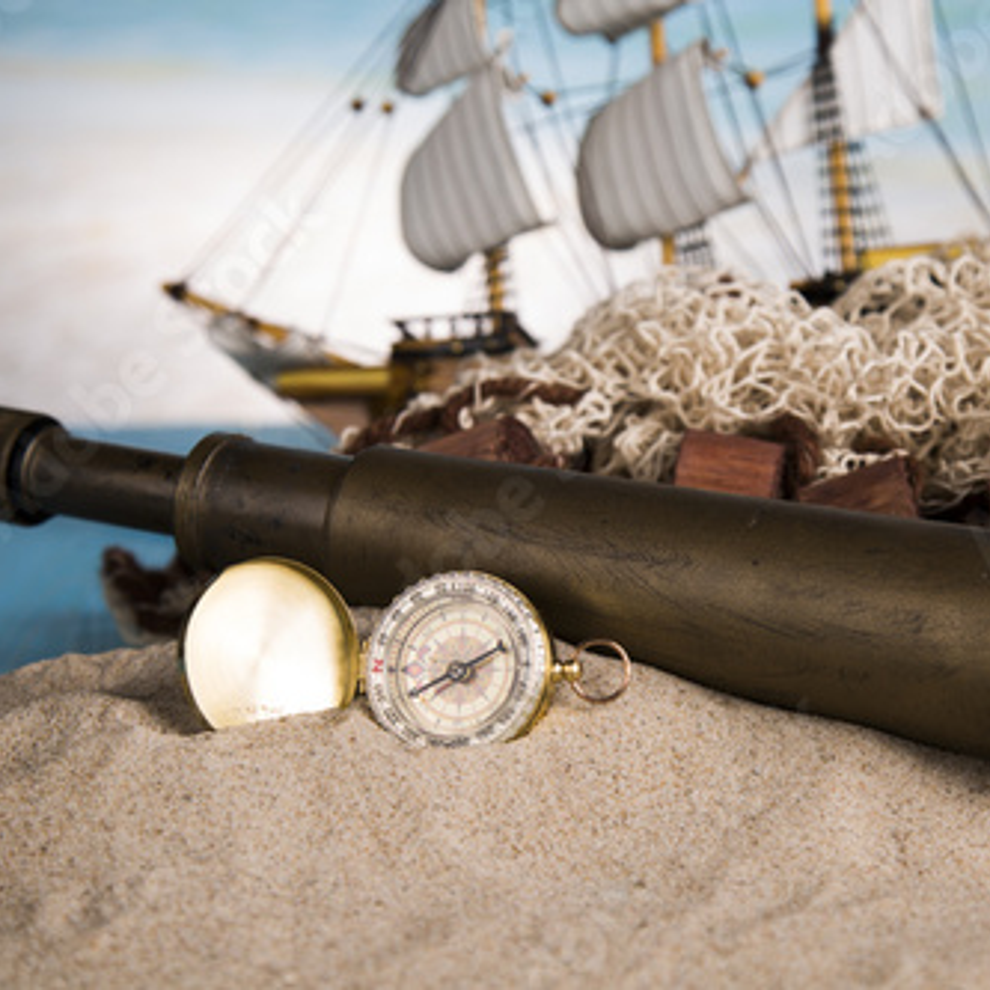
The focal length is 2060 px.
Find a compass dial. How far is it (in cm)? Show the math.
Pixel: (459, 661)
Edge pixels: (367, 688), (548, 637)
Size in the image = √((548 − 367)² + (688 − 637)²) = 188 px
Actual size ≈ 4.9 cm
Distance = focal length × actual size / size in the image = 2060 × 4.9 / 188 = 53.7 cm
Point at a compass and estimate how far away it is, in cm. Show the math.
Pixel: (402, 667)
Edge pixels: (182, 637), (628, 673)
Size in the image = √((628 − 182)² + (673 − 637)²) = 447 px
Actual size ≈ 11.7 cm
Distance = focal length × actual size / size in the image = 2060 × 11.7 / 447 = 53.9 cm
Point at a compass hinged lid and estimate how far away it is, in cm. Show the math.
Pixel: (269, 646)
Edge pixels: (182, 664), (355, 628)
Size in the image = √((355 − 182)² + (664 − 628)²) = 177 px
Actual size ≈ 4.6 cm
Distance = focal length × actual size / size in the image = 2060 × 4.6 / 177 = 53.5 cm
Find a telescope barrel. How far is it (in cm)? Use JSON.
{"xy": [652, 578], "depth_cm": 54.5}
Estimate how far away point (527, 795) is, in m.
0.51
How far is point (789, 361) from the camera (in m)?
0.69
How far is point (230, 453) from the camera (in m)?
0.62
